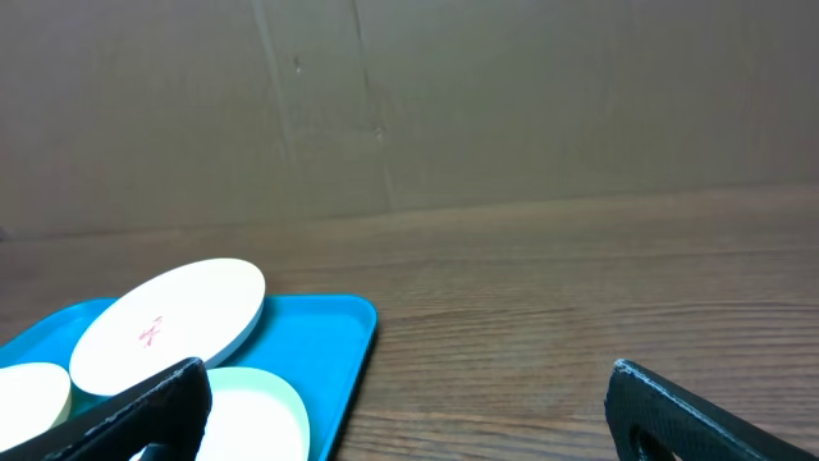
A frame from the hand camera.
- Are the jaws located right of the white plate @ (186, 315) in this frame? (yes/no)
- yes
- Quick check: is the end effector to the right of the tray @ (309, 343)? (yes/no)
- yes
